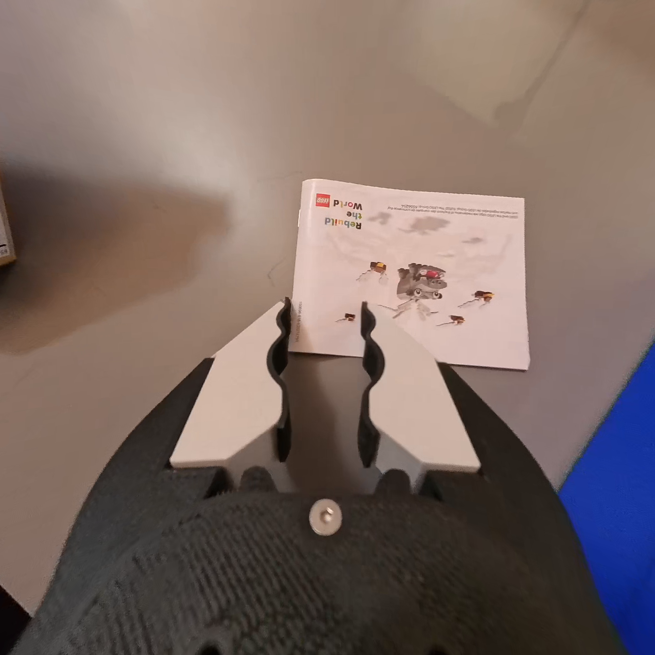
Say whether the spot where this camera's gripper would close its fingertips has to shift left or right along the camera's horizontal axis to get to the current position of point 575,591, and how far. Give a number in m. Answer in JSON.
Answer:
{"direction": "right", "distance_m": 0.040}

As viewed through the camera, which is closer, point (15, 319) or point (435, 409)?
point (435, 409)

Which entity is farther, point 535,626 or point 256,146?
point 256,146

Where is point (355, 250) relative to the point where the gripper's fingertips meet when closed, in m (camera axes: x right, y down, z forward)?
(0.016, -0.031, 0.009)

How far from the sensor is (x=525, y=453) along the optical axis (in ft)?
0.213

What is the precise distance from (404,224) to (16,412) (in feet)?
0.771

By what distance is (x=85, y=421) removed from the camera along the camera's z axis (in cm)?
14.3

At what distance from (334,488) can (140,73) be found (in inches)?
10.92

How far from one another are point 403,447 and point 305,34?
10.09 inches

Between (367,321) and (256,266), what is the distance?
0.076 meters

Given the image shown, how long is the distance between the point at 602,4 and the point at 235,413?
1.161ft

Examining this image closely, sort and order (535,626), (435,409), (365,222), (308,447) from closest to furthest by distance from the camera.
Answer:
1. (535,626)
2. (435,409)
3. (308,447)
4. (365,222)

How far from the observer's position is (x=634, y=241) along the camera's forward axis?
16.7cm

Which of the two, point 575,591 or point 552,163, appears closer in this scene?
point 575,591

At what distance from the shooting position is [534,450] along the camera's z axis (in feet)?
0.480

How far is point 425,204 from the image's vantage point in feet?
0.550

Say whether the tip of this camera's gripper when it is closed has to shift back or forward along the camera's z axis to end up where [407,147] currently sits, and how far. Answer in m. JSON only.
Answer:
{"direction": "forward", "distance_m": 0.021}

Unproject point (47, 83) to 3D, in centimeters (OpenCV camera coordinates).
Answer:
(-17.6, -15.4, 17.3)

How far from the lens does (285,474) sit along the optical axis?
5.59 inches

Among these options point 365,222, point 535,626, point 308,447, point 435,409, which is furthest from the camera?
point 365,222

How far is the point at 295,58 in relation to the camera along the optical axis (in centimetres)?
18.1

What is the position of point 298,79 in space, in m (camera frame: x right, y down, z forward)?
(-0.019, -0.161, 0.179)

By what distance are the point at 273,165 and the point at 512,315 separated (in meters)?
0.168

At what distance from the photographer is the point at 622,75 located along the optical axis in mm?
185

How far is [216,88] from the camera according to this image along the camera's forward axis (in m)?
0.176

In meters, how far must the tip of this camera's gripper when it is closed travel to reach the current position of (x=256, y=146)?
0.109

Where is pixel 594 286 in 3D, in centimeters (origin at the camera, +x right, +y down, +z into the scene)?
(15.7, -2.4, 16.2)
